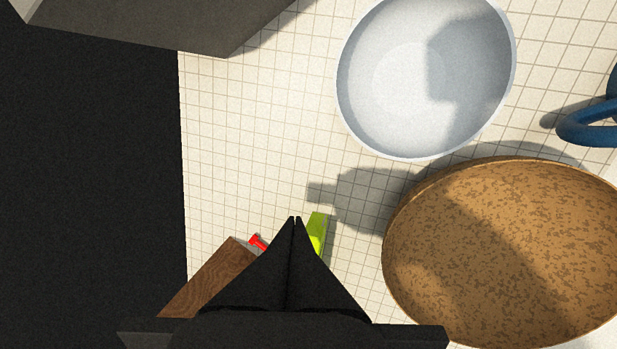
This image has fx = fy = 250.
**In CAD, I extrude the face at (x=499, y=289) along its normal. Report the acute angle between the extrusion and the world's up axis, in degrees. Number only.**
45

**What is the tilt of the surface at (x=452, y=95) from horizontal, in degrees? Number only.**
35

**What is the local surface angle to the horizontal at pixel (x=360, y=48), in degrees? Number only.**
52

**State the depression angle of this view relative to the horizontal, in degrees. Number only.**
66

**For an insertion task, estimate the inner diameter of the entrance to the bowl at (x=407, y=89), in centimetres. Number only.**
9.0

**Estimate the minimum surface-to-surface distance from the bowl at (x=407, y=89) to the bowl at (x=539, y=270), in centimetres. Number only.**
0.8

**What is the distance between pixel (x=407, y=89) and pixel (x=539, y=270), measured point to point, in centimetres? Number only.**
16.5

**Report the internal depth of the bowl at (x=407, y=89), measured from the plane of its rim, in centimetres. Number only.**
3.5

